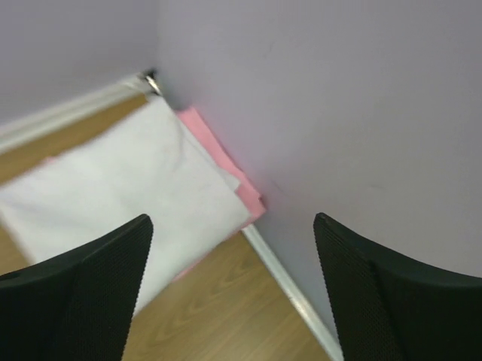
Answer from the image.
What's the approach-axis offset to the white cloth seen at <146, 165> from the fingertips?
~0.166 m
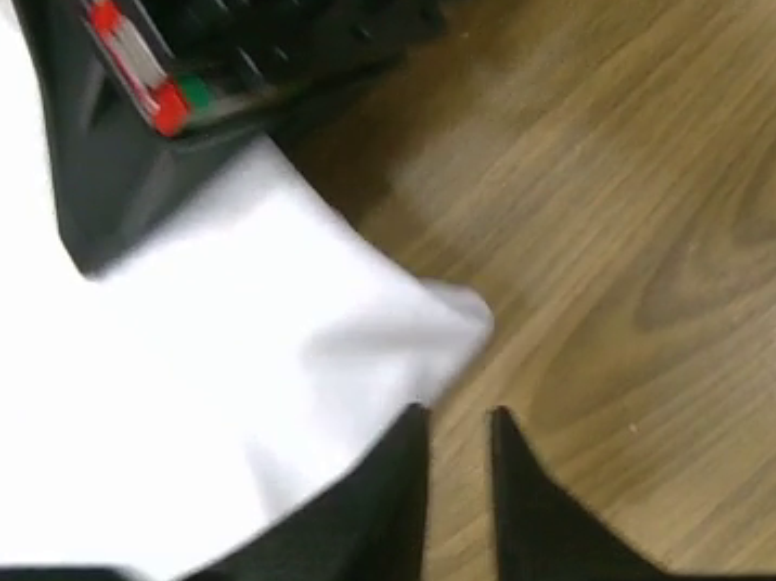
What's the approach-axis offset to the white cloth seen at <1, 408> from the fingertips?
~0.030 m
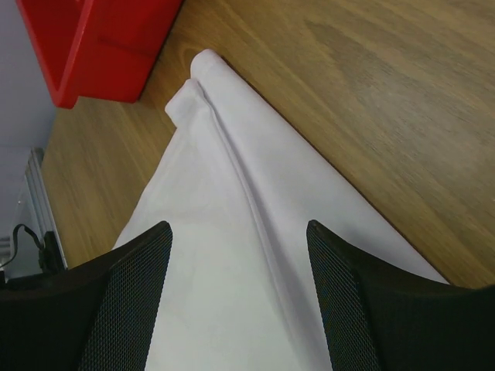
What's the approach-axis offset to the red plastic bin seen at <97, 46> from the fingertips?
~0.174 m
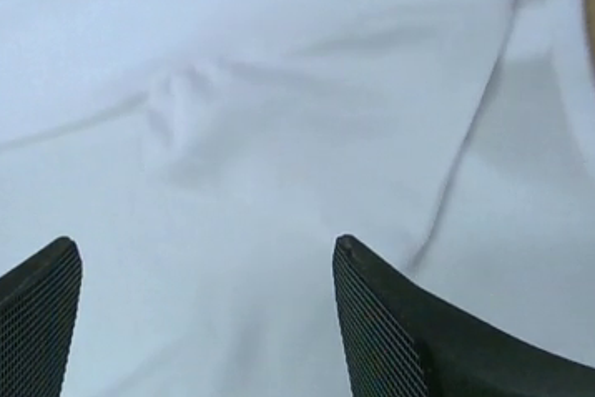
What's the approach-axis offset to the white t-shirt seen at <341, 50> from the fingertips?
~0.170 m
